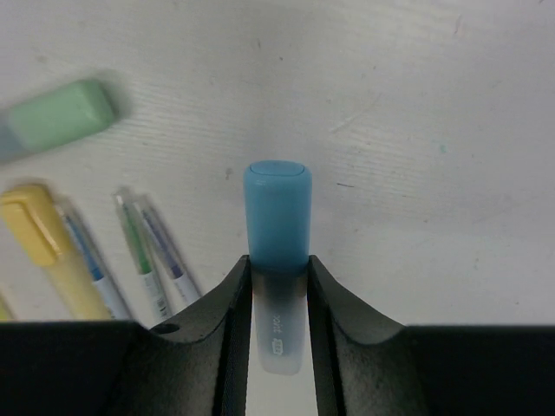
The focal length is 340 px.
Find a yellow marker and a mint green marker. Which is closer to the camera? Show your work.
Yellow marker: at (29, 214), depth ≈ 18.2 cm
Mint green marker: at (74, 112), depth ≈ 15.5 cm
Comparison: 15.5 < 18.2
Closer: mint green marker
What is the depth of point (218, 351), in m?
0.061
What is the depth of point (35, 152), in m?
0.166
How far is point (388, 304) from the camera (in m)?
0.224
